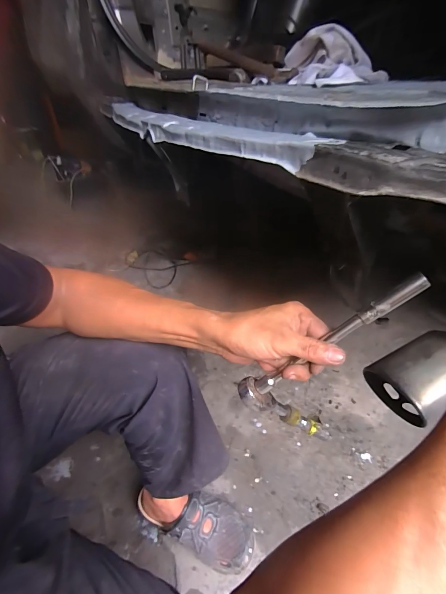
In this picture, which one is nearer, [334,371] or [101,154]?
[334,371]

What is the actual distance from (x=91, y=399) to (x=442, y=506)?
15.06 inches

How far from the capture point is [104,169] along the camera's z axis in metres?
2.232

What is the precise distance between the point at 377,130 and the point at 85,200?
2.378 metres

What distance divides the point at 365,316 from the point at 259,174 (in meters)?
0.284

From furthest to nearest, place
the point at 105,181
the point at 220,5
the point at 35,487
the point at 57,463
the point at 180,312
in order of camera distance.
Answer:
1. the point at 105,181
2. the point at 220,5
3. the point at 57,463
4. the point at 35,487
5. the point at 180,312

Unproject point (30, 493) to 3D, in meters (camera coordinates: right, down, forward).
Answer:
(-0.286, 0.294, 0.436)

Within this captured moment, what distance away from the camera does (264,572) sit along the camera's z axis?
0.190 m

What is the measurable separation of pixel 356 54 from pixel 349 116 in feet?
1.129

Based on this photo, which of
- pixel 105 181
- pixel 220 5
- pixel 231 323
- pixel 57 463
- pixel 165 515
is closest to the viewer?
pixel 231 323

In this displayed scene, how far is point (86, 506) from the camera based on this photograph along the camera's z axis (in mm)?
460

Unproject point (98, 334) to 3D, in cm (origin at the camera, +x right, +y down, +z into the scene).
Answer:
(-15.6, 4.8, 37.2)

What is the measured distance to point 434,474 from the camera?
0.522ft

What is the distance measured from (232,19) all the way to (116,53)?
0.537 m

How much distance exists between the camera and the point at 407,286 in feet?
0.855

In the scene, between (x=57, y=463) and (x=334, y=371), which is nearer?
(x=57, y=463)

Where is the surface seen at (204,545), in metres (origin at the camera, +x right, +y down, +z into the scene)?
(-0.035, 0.485, 0.555)

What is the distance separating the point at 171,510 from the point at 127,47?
1.180 meters

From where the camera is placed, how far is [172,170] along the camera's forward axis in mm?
587

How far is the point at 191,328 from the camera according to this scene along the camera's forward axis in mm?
328

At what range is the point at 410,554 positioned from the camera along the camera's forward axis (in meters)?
0.147

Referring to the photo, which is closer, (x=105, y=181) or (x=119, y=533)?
(x=119, y=533)

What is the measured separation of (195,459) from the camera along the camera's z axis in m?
0.510
